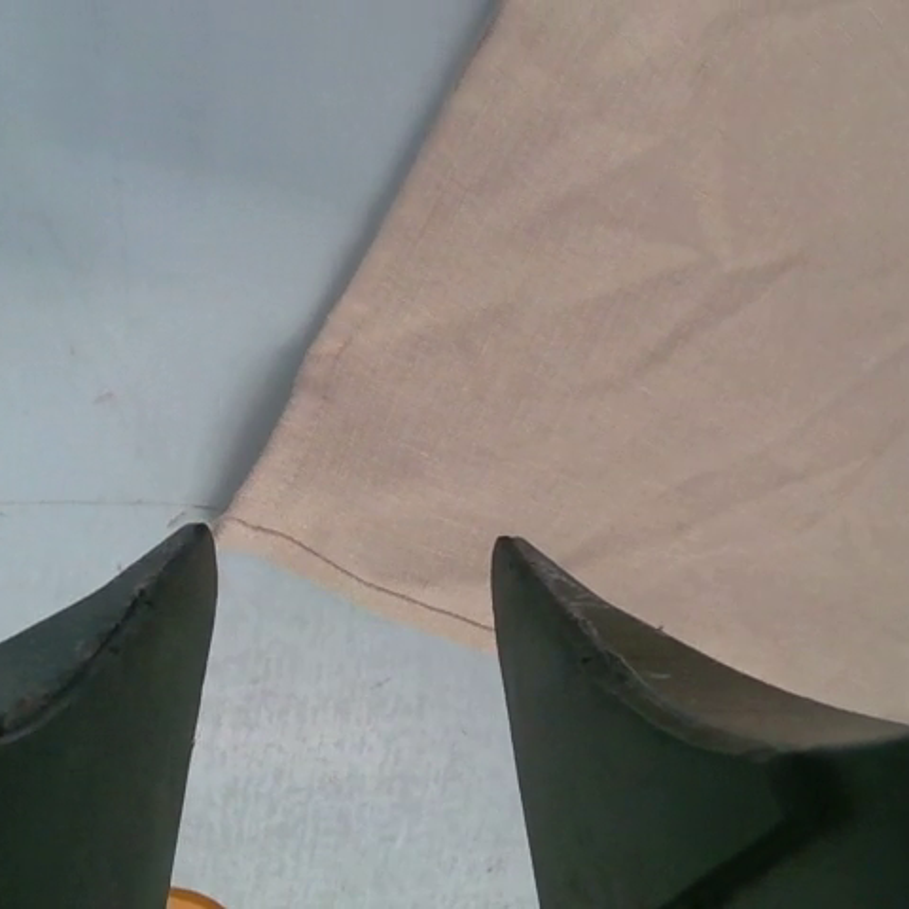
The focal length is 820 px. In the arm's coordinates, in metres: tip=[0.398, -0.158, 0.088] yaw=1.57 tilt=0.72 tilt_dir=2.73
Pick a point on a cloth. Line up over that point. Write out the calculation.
Cloth: at (733, 349)
Spot straight below the gripper: (256, 463)
Gap right in the picture ≈ 0.158 m
Gap up in the picture ≈ 0.025 m
Picture right, in the arm's axes = (cos(yaw), sin(yaw)) = (cos(1.57), sin(1.57)) = (0.001, 1.000)
Picture up, in the arm's axes = (-sin(yaw), cos(yaw)) = (-1.000, 0.001)
Move = gap right * picture right + gap up * picture up = 0.158 * (0.001, 1.000) + 0.025 * (-1.000, 0.001) = (-0.025, 0.158) m
Target = tip + move = (0.398, -0.158) + (-0.025, 0.158) = (0.373, 0.000) m
Distance to move = sqrt((-0.025)^2 + 0.158^2) = 0.160 m
Lined up before moving (within 0.02 m)? 0.160 >= 0.02, so no
